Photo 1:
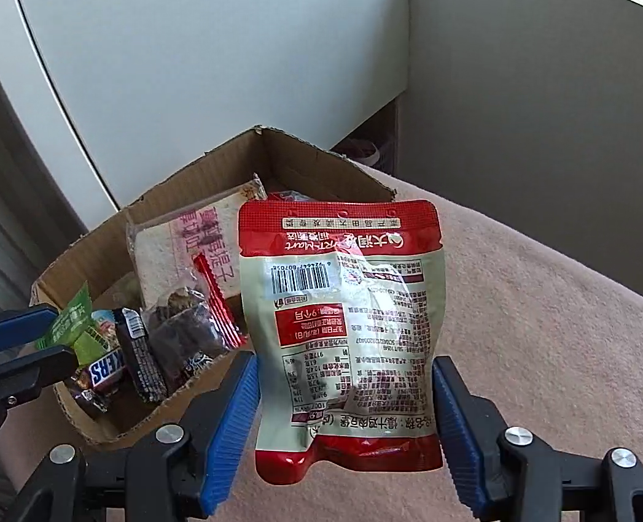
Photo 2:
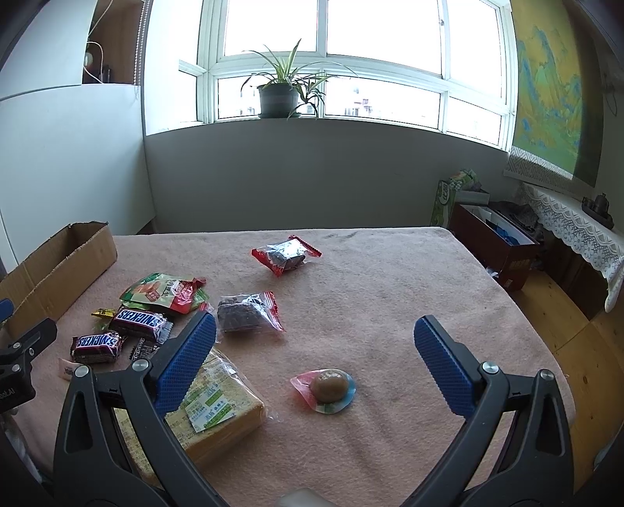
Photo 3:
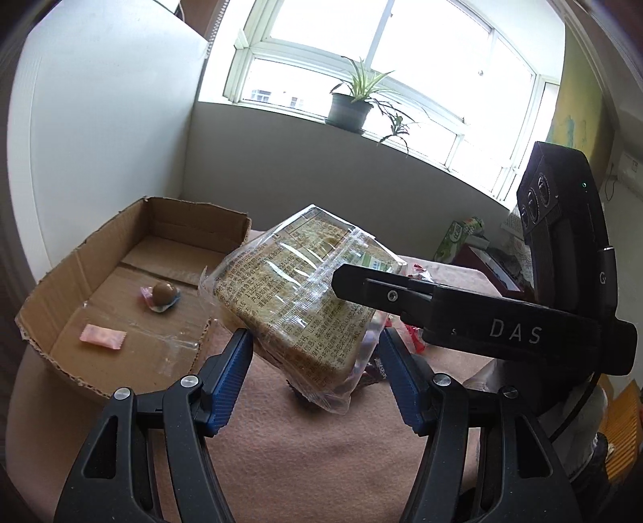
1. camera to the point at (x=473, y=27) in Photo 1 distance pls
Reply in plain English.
0.541 metres, roughly.
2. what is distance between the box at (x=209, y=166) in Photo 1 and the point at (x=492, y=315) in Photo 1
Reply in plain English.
Around 0.262 metres.
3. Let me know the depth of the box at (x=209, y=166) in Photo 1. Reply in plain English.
Roughly 0.317 metres from the viewpoint.
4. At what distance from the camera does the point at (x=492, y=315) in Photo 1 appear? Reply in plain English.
The camera is 0.253 metres from the point at (x=492, y=315) in Photo 1.
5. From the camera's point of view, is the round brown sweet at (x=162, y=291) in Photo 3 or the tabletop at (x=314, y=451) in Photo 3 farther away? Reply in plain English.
The round brown sweet.
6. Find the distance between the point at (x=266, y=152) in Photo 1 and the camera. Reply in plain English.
Looks like 0.347 metres.
